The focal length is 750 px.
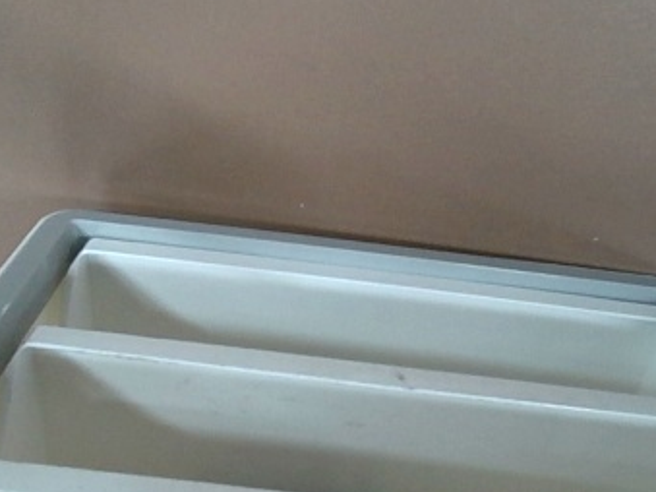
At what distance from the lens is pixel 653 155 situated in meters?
0.309

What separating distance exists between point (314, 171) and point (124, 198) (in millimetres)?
85

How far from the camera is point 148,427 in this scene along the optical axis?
0.888 ft

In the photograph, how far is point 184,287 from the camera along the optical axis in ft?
1.040

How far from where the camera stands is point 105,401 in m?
0.263

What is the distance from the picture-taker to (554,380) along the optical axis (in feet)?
1.066

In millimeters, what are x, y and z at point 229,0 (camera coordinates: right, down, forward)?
(-37, -91, 293)

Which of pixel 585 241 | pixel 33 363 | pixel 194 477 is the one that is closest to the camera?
pixel 33 363

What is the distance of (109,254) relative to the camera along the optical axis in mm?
310

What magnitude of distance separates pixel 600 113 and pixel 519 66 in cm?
3.8

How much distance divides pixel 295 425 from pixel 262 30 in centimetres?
15.0

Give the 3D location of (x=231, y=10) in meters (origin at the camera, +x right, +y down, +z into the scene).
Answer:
(-0.037, -0.088, 0.295)

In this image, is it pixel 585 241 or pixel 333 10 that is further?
pixel 585 241

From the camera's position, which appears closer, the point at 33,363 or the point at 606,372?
the point at 33,363

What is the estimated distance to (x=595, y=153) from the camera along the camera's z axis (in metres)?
0.310

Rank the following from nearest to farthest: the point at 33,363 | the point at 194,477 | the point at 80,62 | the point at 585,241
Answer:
the point at 33,363 < the point at 194,477 < the point at 80,62 < the point at 585,241

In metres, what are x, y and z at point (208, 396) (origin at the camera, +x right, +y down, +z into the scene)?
(-0.043, 0.054, 0.262)

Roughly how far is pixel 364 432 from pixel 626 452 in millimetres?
92

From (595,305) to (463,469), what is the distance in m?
0.096

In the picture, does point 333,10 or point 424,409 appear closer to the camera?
point 424,409

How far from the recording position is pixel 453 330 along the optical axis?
0.320 meters

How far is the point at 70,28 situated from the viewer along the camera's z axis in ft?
0.988
